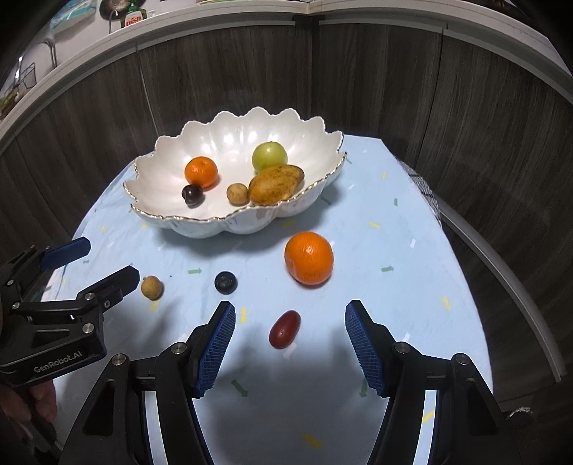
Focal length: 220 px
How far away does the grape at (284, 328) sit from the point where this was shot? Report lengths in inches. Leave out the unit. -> 6.2
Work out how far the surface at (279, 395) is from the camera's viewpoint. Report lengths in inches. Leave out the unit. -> 5.3
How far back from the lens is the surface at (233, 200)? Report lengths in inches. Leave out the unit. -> 9.8
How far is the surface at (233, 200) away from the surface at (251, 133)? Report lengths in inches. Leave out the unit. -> 6.6
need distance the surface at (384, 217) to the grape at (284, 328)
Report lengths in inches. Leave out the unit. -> 6.9
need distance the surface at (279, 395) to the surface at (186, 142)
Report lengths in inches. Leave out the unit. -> 14.6
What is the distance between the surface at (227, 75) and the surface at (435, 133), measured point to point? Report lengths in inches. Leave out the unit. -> 18.7
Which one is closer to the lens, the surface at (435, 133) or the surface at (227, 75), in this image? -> surface at (435, 133)
